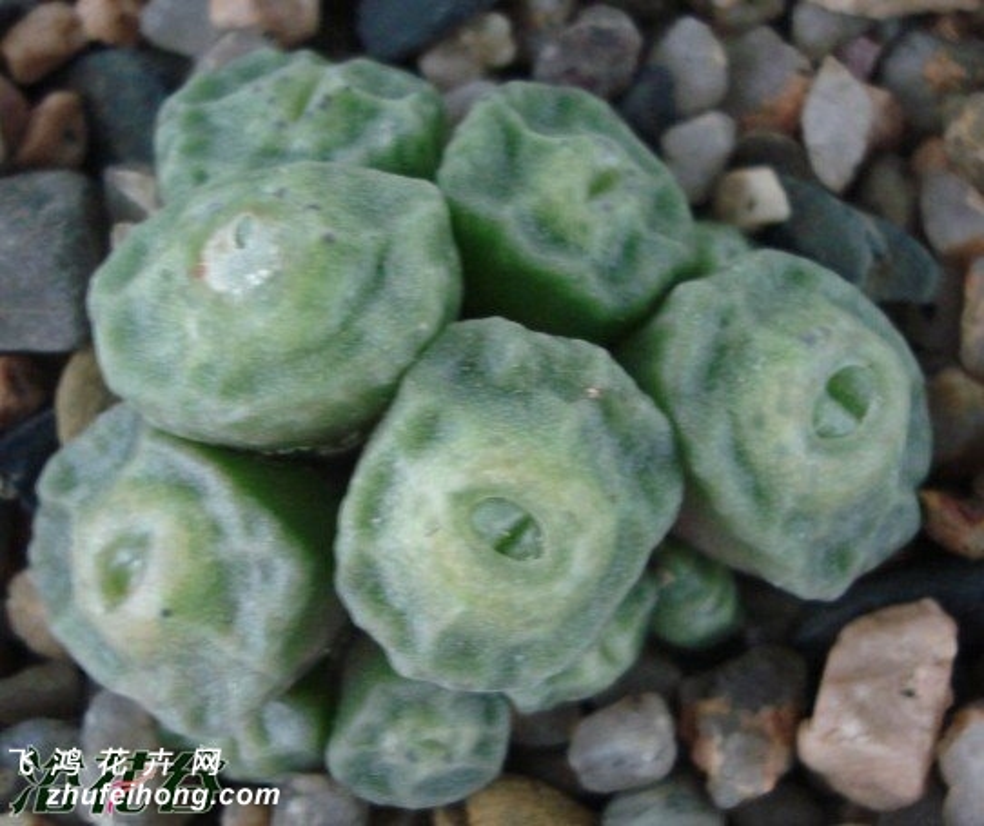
Which is the more distant of the orange-brown pebble at (55, 133) and the green succulent body at (278, 304)?
Answer:
the orange-brown pebble
What's the 3D distance the pebble at (883, 705) to the dark gray pebble at (856, 245)? (Unit: cm) Roughly is fine. Write numbers in words.
Answer:
two centimetres
Tell me the distance between the camera and the dark gray pebble at (856, 245). (Unit: cm) Roughly is fine. Write numbers in words.
Answer:
eight centimetres
What distance is the pebble at (883, 705) from the camera at? (Unit: cm) Roughly is fine. Write numbers in words.
Answer:
seven centimetres
Give me the range from the camera to the point at (171, 563). (Unit: cm) Roughly is fine. Write numbers in words.
Answer:
six centimetres
From where this photo was taken, how far away is the point at (463, 625)? (Unit: cm) Roughly is fine. Write numbers in words.
Answer:
six centimetres
Straight-line distance, the orange-brown pebble at (55, 133) to the point at (432, 436)? (Unit: cm) Roughly is fine. Write numbers in words.
Answer:
three centimetres
